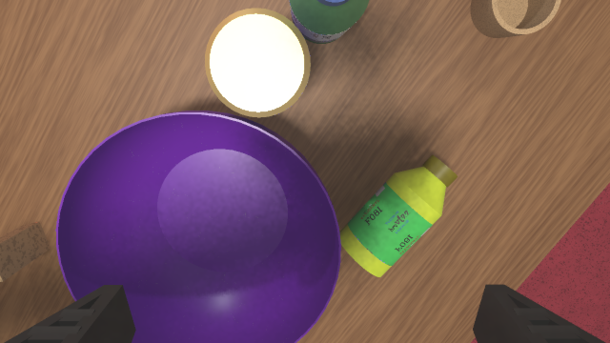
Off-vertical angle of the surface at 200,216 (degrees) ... 90 degrees
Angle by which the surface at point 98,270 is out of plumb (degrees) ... 12 degrees
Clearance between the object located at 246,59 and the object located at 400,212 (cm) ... 11 centimetres
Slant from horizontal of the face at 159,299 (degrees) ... 60 degrees
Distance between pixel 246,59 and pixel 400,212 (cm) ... 19 centimetres
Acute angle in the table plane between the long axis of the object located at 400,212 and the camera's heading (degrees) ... 44 degrees
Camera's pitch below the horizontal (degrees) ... 76 degrees
